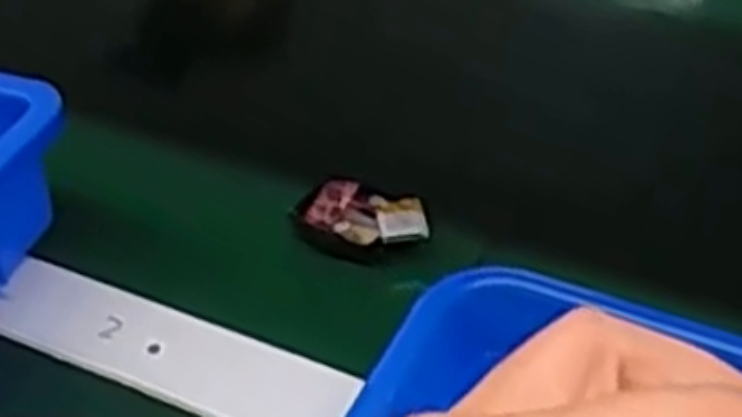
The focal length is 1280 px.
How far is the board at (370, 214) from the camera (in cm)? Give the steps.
Endpoints: (303, 201), (429, 233)
Physical size ~ 5.3 cm
Size in pixels = sqrt((429 - 303)**2 + (233 - 201)**2) = 130 px
Depth = focal length * physical size / size in pixels = 1280 * 5.3 / 130 = 52.2 cm
